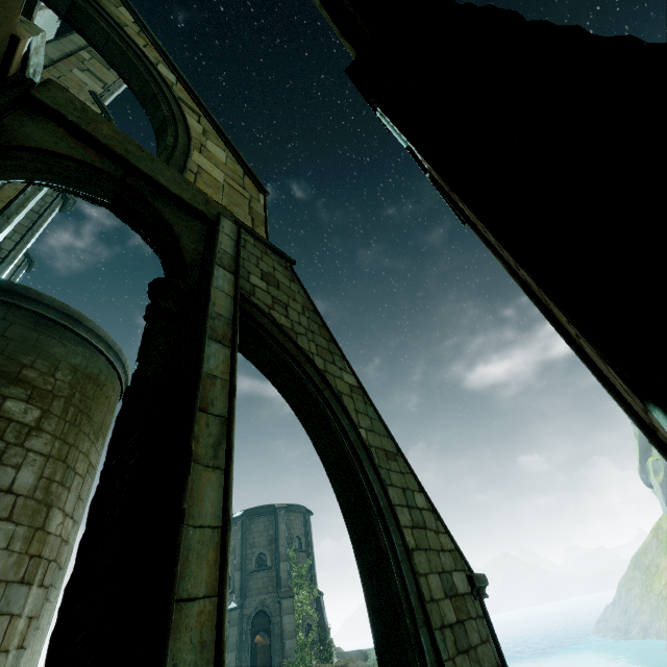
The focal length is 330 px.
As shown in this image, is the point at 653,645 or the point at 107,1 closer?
the point at 107,1

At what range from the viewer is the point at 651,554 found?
48469 millimetres

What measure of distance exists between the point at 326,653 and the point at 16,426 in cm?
2578

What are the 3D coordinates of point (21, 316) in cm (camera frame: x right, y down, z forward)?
(-644, -35, 688)

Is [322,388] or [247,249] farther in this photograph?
[247,249]

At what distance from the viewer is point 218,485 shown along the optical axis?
3.14 metres

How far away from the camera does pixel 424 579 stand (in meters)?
4.70

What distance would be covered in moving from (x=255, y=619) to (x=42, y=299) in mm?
24402

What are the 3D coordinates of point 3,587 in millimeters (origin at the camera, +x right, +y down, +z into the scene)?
(-5007, 3852, 5062)

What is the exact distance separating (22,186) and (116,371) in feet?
16.9

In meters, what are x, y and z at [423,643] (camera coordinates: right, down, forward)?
(1.11, 3.82, 4.11)

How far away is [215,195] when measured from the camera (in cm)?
648

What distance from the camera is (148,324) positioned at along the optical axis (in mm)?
4008

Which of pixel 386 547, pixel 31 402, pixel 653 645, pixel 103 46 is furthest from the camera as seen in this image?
pixel 653 645

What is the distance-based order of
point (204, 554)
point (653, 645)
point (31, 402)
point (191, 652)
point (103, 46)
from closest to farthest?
point (191, 652) → point (204, 554) → point (31, 402) → point (103, 46) → point (653, 645)

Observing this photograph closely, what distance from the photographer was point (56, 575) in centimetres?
618

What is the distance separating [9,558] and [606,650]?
67143 millimetres

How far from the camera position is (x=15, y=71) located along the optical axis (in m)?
4.20

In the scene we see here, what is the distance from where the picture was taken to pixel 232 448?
3.46 metres

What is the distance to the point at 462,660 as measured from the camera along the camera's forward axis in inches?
172

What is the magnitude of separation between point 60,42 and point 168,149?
1285cm

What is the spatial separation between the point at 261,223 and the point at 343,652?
32471 millimetres

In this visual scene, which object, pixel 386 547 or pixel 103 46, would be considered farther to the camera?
pixel 103 46
